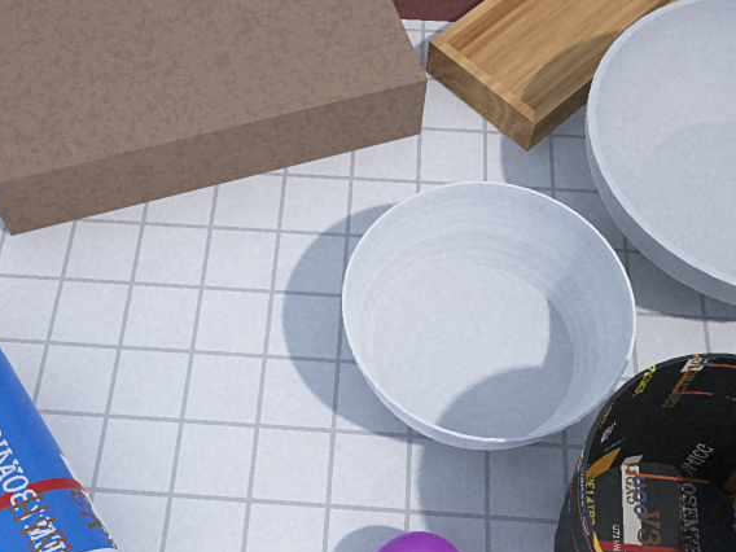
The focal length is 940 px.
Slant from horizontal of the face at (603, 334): 73 degrees
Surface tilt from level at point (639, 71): 59 degrees
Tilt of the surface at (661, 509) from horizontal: 0 degrees
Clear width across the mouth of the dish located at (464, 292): 120 mm
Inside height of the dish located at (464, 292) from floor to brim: 49 mm
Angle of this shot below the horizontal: 61 degrees
